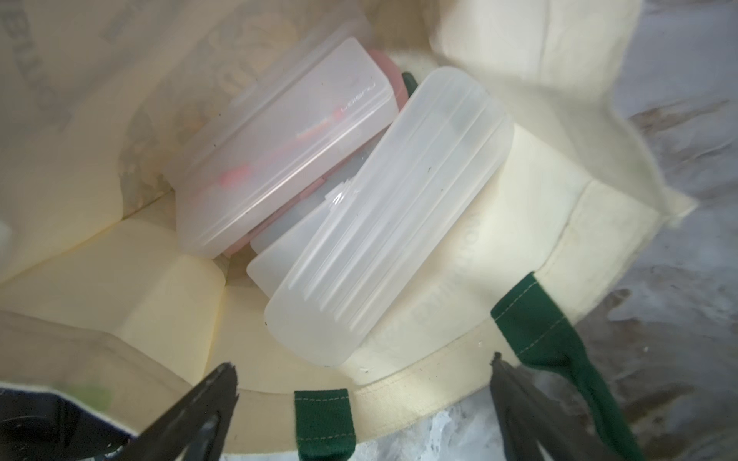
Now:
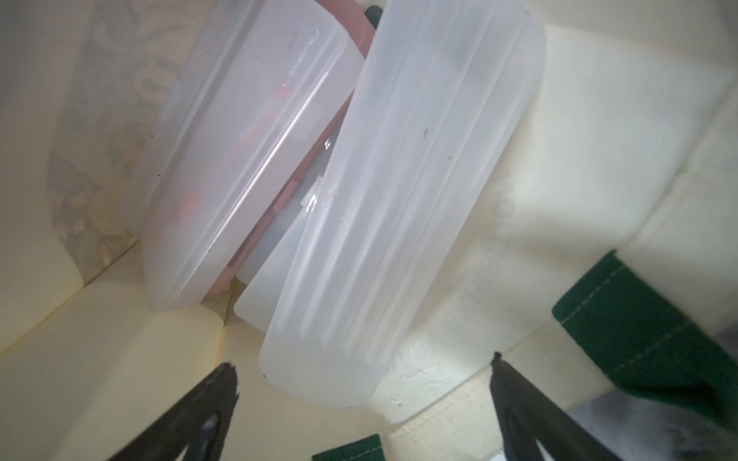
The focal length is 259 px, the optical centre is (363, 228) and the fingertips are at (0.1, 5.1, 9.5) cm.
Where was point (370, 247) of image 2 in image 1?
[373, 241]
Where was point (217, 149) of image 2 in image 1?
[273, 142]
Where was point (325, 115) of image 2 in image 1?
[362, 138]
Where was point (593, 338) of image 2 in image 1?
[512, 330]
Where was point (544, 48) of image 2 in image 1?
[512, 137]
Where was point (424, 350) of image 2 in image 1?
[392, 334]
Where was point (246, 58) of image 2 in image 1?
[312, 85]
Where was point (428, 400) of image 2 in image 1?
[390, 371]
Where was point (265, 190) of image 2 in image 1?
[302, 180]
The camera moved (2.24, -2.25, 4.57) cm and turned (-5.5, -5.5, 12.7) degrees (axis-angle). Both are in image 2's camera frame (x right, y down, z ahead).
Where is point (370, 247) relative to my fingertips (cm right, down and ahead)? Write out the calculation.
Match in image 1: (373, 241)
Lens distortion: small
Without the rotation = (373, 241) rotated by (5.5, 5.5, -12.7) degrees = (398, 211)
Disparity in y = 211 - 247 = -36 px
Pixels from centre = 211 - 228 = -17 px
Depth = (focal length * move down - pixels from centre * move ahead) / disparity = (259 * (-2.25) - (-17) * 4.57) / (-36) = (-582.75 - (-77.69)) / (-36) = -505.06 / (-36) = 14.0 cm
Right of the camera = (x - centre x) * depth / focal length = (370 - 363) * 14.0 / 259 = 0.4 cm
Down from the camera = (y - centre y) * depth / focal length = (247 - 228) * 14.0 / 259 = 1.0 cm
Offset = (right, down, depth) - fingertips = (0.4, 1.0, 14.0) - (0.1, 5.1, 9.5) = (0.3, -4.1, 4.5) cm
Between the fingers? no
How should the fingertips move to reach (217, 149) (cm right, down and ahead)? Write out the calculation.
Match in image 1: (273, 142)
Lens distortion: small
Without the rotation = (273, 142) rotated by (5.5, 5.5, -12.7) degrees = (278, 136)
Disparity in x = 278 - 217 = 61 px
Pixels from centre = 278 - 363 = -85 px
Depth = (focal length * move right - pixels from centre * move ahead) / disparity = (259 * 2.24 - (-85) * 4.57) / 61 = (580.16 - (-388.45)) / 61 = 968.61 / 61 = 15.9 cm
Right of the camera: about -9.0 cm
Down from the camera: about -4.5 cm
Offset = (right, down, depth) - fingertips = (-9.0, -4.5, 15.9) - (0.1, 5.1, 9.5) = (-9.1, -9.6, 6.4) cm
Between the fingers? no
